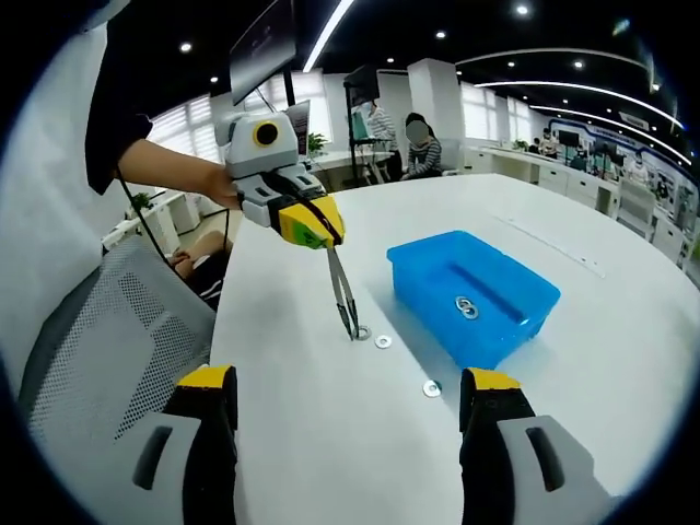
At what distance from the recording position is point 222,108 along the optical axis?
3090mm

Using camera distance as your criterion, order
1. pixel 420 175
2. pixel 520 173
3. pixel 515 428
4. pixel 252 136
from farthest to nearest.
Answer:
pixel 520 173 → pixel 420 175 → pixel 252 136 → pixel 515 428

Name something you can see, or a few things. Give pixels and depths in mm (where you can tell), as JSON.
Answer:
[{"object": "tweezers", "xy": [341, 290]}, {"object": "washer", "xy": [362, 331], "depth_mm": 226}]

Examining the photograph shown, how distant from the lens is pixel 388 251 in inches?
10.19

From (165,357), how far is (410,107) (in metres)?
5.328

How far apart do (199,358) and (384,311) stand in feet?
0.759

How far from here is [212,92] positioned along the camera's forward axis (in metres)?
2.852

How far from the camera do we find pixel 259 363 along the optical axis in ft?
0.656

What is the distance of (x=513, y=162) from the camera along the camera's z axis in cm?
235.4

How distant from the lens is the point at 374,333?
0.223 m

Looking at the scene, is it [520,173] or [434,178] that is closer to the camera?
[434,178]

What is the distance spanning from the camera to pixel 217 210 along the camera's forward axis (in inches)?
154.14

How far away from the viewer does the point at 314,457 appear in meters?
0.121

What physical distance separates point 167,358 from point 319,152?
3.168m

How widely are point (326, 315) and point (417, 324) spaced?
99 mm

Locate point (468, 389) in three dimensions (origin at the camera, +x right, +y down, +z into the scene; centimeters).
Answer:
(7.4, 7.6, 11.6)

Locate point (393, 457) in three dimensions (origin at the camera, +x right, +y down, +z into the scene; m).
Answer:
(0.029, 0.130, 0.116)

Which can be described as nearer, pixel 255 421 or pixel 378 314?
pixel 255 421
